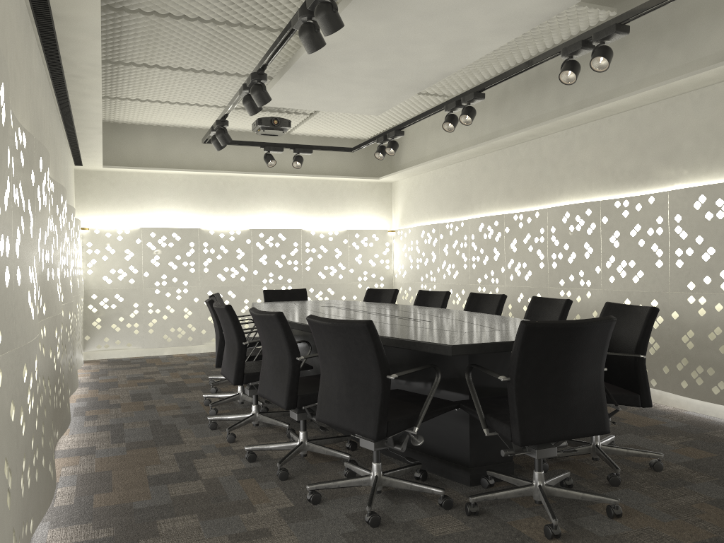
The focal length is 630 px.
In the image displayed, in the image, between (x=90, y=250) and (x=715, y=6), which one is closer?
(x=715, y=6)

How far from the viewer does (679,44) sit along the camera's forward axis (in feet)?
13.2

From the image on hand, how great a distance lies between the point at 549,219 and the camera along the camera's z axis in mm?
5113

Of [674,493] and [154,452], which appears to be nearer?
[674,493]

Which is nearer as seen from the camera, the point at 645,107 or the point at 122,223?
the point at 645,107

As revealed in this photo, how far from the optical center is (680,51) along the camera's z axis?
13.2ft

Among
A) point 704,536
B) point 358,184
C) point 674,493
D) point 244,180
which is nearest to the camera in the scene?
point 704,536

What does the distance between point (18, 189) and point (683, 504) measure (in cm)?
260

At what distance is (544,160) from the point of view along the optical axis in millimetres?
5258

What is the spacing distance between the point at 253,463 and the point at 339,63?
7.51ft

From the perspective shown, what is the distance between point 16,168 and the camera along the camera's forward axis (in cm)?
174

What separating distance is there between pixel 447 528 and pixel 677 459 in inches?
55.8

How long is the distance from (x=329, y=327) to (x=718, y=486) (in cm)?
178

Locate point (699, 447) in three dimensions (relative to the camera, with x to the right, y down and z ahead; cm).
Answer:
(173, 90, 321)

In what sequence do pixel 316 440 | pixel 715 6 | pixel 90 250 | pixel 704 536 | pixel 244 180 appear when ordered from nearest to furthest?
pixel 704 536
pixel 316 440
pixel 715 6
pixel 90 250
pixel 244 180

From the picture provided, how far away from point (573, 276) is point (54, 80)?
3.80 metres

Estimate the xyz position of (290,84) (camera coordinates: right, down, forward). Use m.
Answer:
(-0.47, -1.23, 4.11)

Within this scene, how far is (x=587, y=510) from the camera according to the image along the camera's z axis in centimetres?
242

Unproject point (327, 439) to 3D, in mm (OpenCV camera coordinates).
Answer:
(-176, 844, 3152)

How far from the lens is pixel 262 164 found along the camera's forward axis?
7.40 m

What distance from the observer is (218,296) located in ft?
16.8

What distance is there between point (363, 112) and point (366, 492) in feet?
10.3

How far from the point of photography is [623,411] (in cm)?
400
